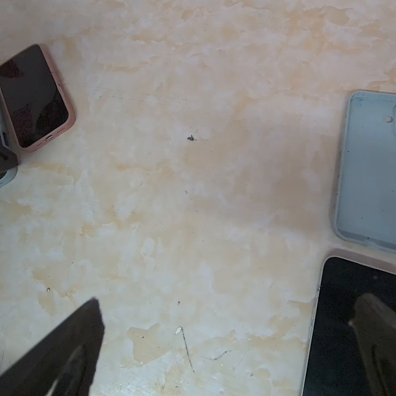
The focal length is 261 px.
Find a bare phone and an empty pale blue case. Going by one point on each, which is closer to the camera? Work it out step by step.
Bare phone: at (338, 295), depth ≈ 22.4 cm
Empty pale blue case: at (378, 174), depth ≈ 25.9 cm
Comparison: 22.4 < 25.9
Closer to the camera: bare phone
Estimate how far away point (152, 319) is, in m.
0.245
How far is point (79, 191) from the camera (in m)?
0.300
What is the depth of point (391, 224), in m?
0.242
